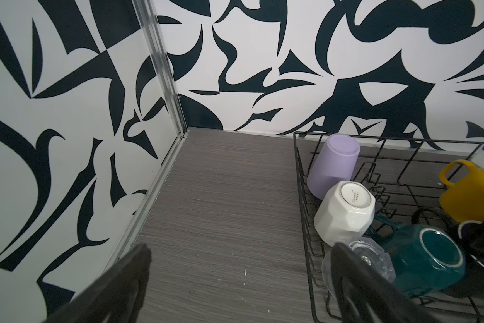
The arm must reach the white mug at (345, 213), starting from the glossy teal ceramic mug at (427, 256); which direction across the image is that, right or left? left
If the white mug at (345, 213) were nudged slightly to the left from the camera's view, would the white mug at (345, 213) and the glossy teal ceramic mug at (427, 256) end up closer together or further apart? further apart
